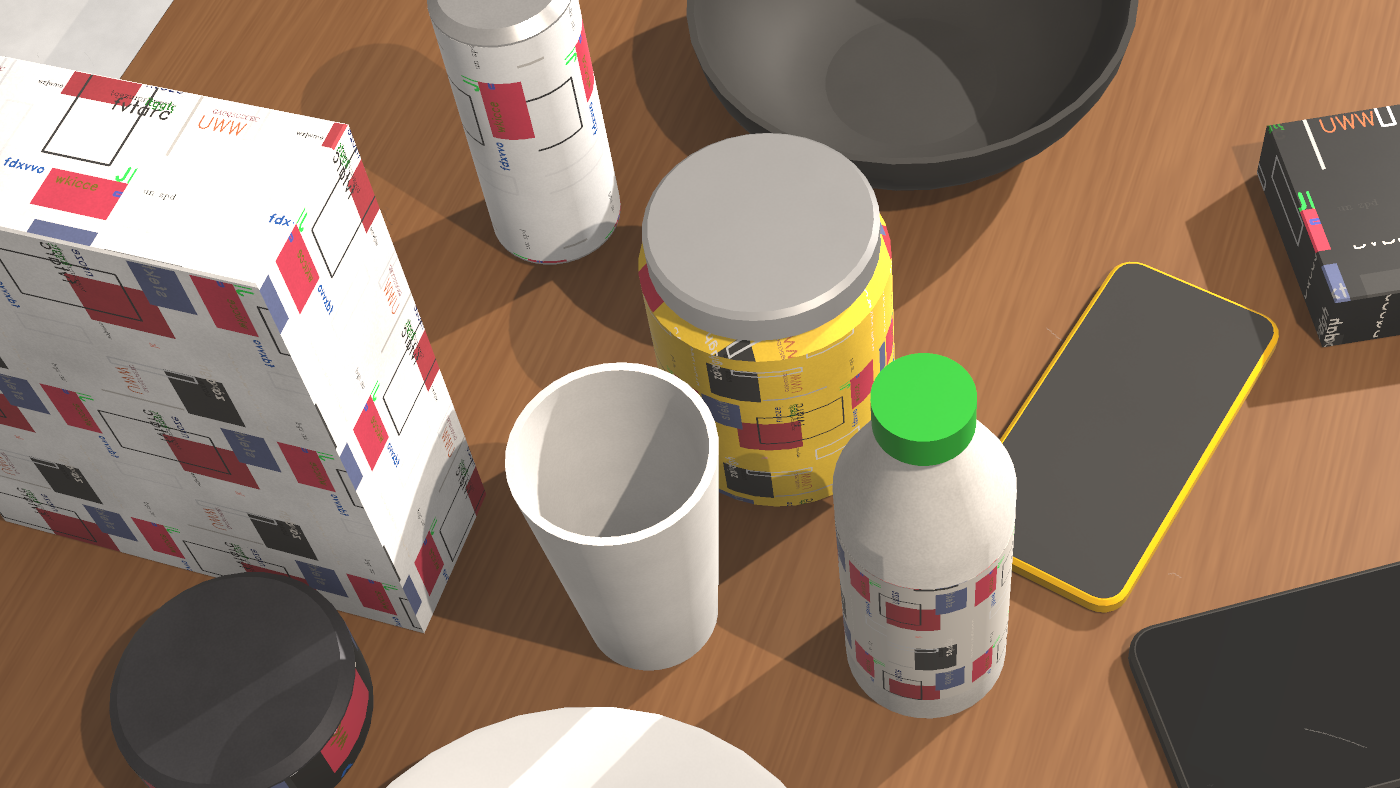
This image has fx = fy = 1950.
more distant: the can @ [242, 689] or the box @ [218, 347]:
can
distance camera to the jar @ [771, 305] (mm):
620
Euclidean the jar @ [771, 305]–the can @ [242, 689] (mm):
222
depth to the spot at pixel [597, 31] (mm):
860
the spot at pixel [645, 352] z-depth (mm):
762
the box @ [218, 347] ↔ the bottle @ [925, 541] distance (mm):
213
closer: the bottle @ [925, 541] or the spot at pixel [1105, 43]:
bottle @ [925, 541]
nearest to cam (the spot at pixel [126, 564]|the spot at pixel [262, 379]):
spot at pixel [262, 379]
